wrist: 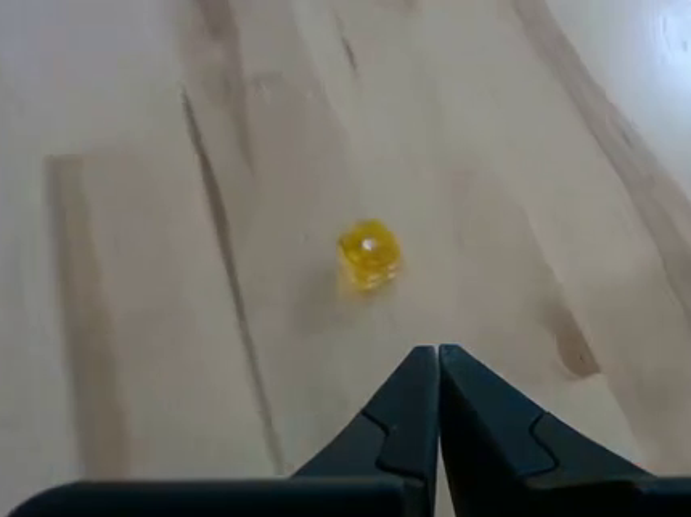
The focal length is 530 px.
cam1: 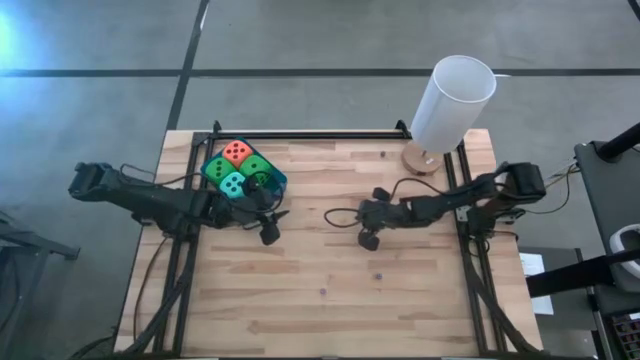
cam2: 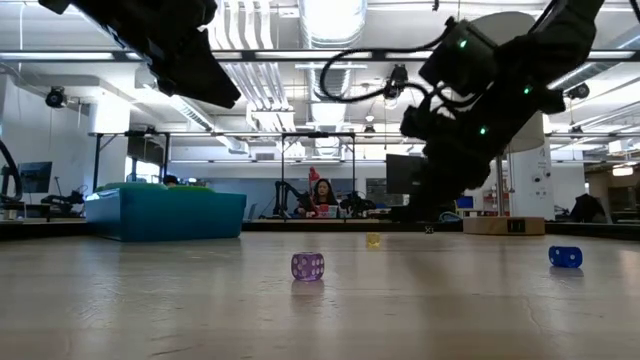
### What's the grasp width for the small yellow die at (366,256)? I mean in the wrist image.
0.6 inches

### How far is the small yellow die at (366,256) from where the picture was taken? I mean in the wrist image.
5.3 inches

